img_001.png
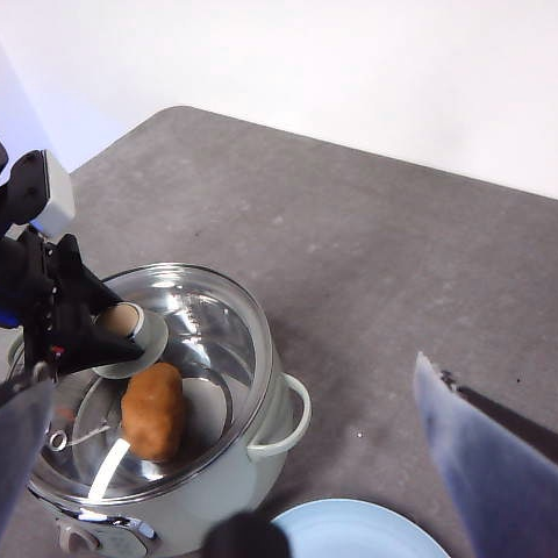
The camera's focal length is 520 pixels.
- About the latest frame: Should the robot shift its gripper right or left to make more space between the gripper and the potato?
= right
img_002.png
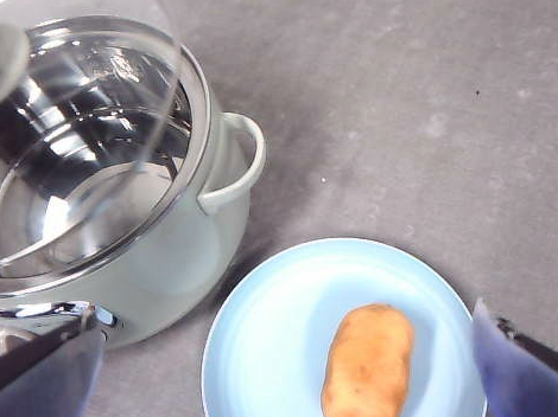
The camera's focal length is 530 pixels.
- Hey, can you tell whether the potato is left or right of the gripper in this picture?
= right
